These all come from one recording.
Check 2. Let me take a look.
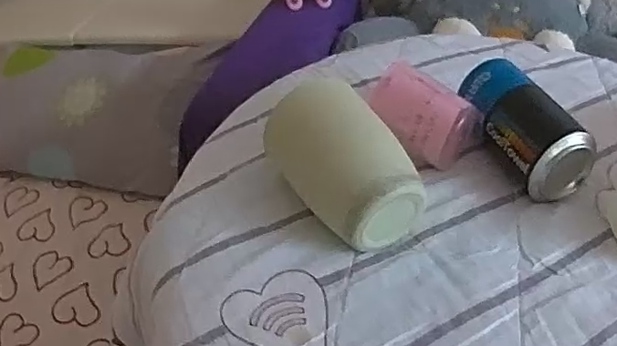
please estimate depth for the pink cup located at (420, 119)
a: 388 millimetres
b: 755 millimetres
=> a: 388 millimetres
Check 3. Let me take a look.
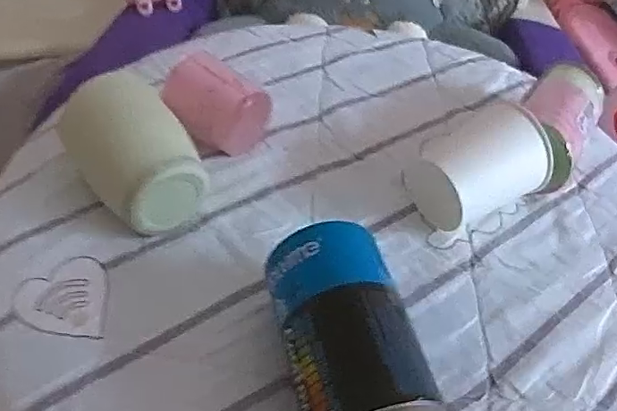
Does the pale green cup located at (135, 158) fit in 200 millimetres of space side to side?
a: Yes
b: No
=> a: Yes
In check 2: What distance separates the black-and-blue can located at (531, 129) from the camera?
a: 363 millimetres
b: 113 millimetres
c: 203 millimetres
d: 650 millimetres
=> a: 363 millimetres
